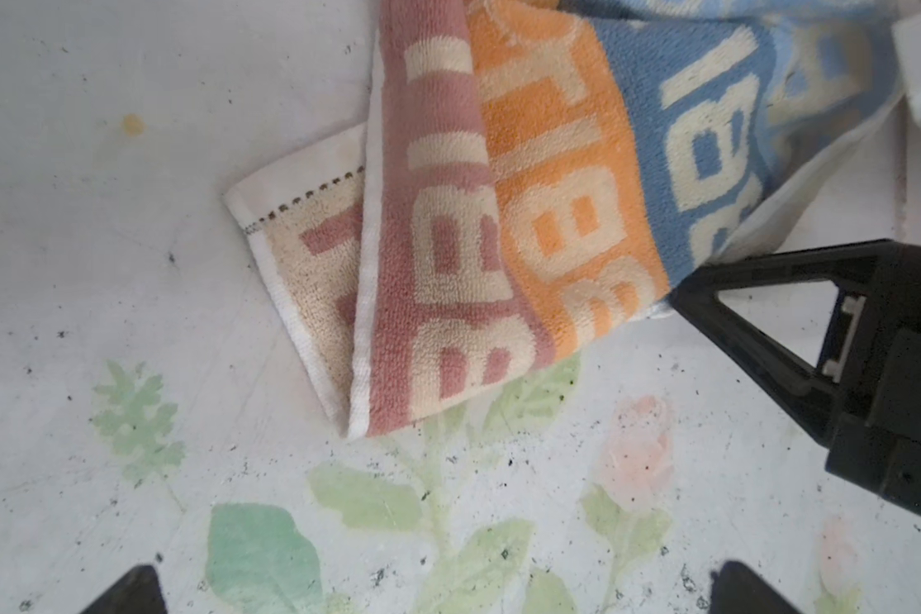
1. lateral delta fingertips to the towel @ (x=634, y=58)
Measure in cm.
right: 7.2 cm
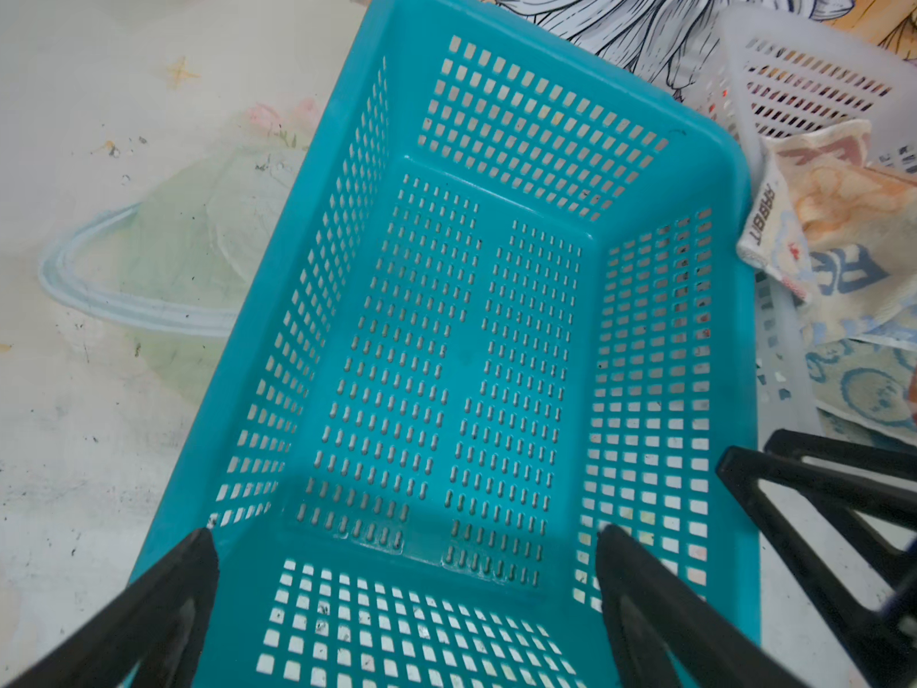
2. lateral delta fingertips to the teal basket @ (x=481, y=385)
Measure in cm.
right: 5.7 cm
